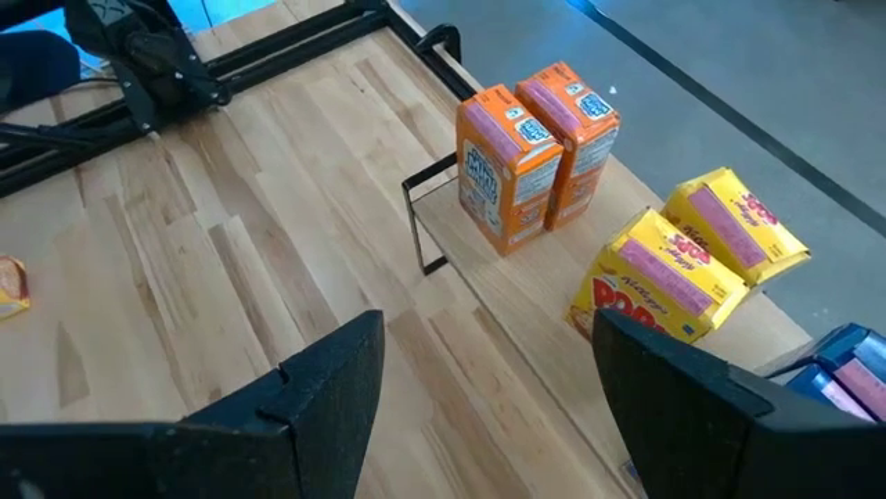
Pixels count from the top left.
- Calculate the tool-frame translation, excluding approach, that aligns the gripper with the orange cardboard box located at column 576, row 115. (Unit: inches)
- right by 2.9 inches / up by 1.3 inches
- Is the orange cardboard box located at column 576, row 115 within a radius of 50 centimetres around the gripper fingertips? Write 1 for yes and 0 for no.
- 1
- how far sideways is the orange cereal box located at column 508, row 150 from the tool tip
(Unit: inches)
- right by 1.0 inches
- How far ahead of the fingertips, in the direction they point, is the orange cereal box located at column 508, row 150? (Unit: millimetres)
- 203 millimetres
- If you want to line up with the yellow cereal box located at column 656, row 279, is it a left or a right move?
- right
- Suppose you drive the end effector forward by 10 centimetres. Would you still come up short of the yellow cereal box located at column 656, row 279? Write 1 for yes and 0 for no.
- 1
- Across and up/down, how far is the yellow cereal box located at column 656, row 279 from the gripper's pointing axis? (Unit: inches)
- right by 4.1 inches / down by 1.9 inches
